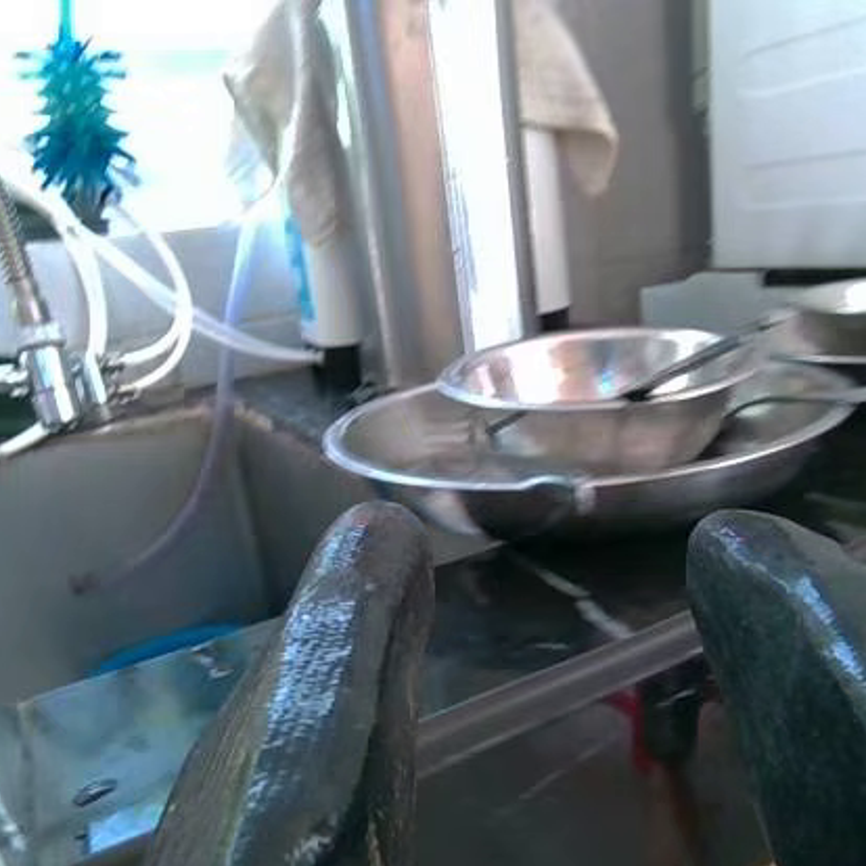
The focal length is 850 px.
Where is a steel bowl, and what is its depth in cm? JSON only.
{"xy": [555, 381], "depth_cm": 36.7}
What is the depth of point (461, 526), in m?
0.283
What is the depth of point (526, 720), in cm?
20.8
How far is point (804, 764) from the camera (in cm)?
7.1
